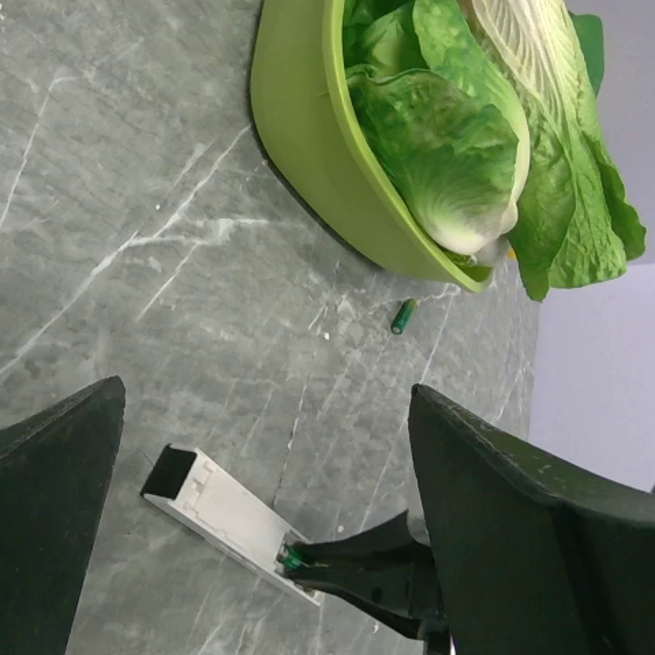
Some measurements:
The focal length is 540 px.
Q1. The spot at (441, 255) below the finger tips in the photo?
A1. No.

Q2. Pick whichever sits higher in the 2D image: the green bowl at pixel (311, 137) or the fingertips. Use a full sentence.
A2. In the 2D image, the green bowl at pixel (311, 137) appears higher than the fingertips.

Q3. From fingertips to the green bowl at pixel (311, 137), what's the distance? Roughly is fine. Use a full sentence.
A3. Right now, the green bowl is 19 cm from the gripper tips.

